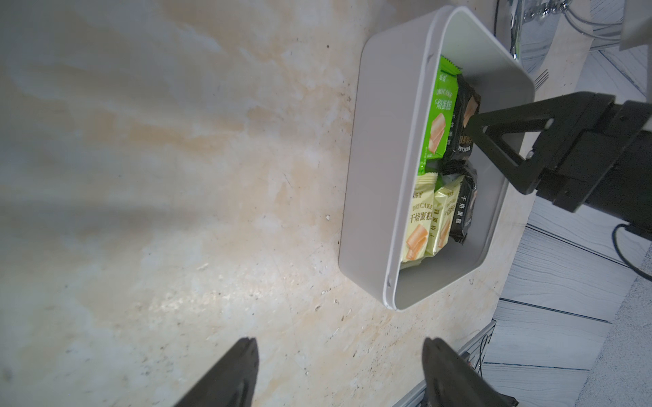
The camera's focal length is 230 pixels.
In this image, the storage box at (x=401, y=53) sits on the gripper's right.
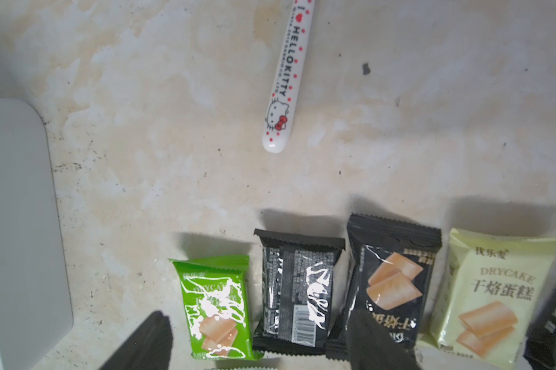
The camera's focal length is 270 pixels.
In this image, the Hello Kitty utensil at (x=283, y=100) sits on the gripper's right.
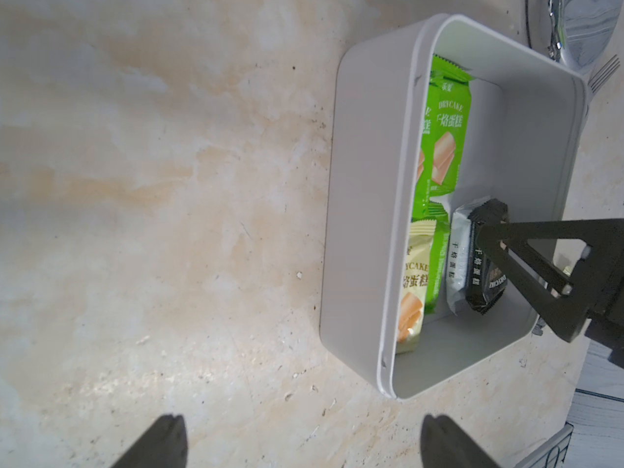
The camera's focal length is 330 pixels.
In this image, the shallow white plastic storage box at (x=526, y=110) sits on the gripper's right.
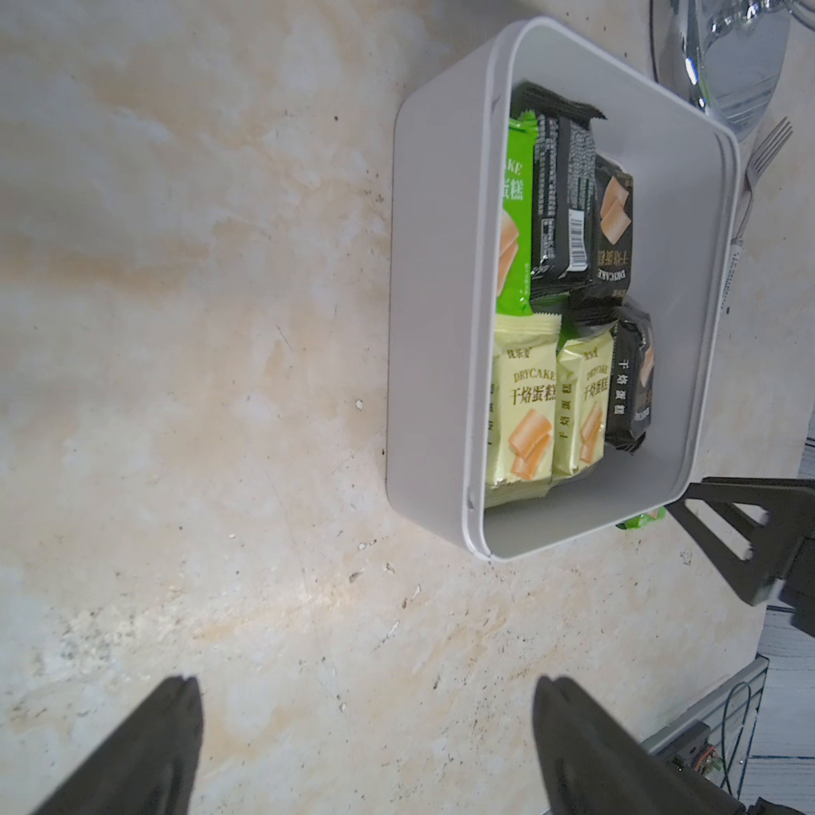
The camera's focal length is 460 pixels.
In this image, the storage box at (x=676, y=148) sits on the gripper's right.
